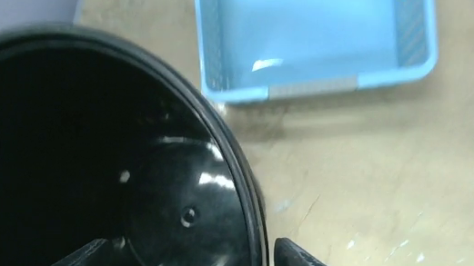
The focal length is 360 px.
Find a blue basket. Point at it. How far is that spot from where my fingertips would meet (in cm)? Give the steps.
Where the fingertips would meet: pixel (191, 246), depth ≈ 14.8 cm
Blue basket: pixel (288, 31), depth ≈ 41.0 cm
Forward = object depth - fingertip depth = 41.0 - 14.8 = 26.2 cm
Right of the fingertips ≈ 9.9 cm
Down from the fingertips ≈ -20.6 cm
Distance = sqrt(forward^2 + right^2 + down^2) = sqrt(26.2^2 + 9.9^2 + (-20.6)^2) = 34.8 cm
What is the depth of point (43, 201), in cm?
28.2
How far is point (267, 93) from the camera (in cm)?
33.5
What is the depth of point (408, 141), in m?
0.379
